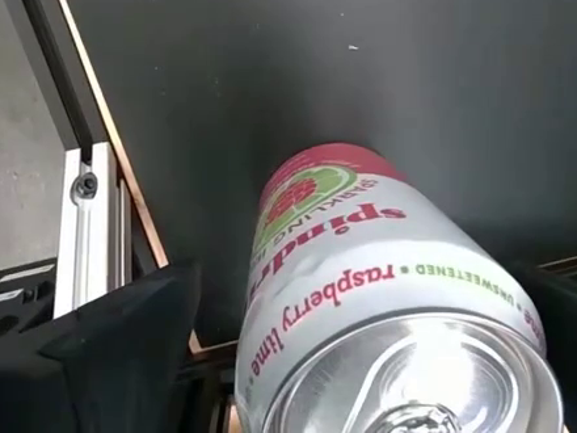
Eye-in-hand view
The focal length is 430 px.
<question>fingertips—the glossy cylindrical raspberry can at (384, 303) distance? Roughly is fine.</question>
<answer>3 centimetres</answer>
